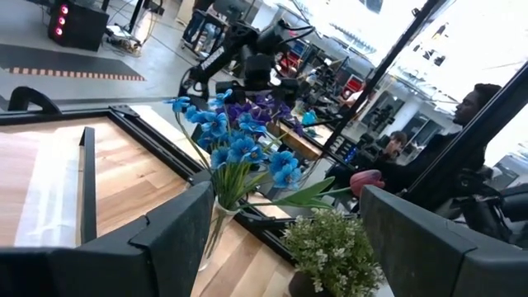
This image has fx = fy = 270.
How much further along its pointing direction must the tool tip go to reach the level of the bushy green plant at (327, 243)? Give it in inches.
11.7 inches.
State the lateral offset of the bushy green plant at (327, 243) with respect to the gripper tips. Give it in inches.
3.9 inches to the right.
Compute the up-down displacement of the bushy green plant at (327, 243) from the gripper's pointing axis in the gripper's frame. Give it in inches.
10.4 inches down.
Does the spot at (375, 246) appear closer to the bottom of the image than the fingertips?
Yes.
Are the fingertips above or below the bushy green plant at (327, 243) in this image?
Above.
